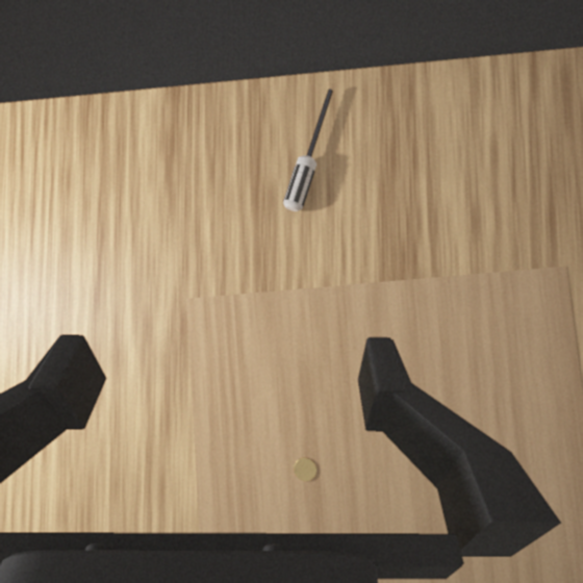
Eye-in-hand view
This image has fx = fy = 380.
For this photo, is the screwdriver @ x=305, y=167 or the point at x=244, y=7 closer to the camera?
screwdriver @ x=305, y=167
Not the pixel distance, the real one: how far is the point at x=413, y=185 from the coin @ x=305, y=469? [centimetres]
26.9
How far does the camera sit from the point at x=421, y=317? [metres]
0.328
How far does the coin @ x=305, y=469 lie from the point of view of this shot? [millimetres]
332
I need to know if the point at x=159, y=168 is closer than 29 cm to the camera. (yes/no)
No.
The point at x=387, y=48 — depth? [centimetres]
101.8
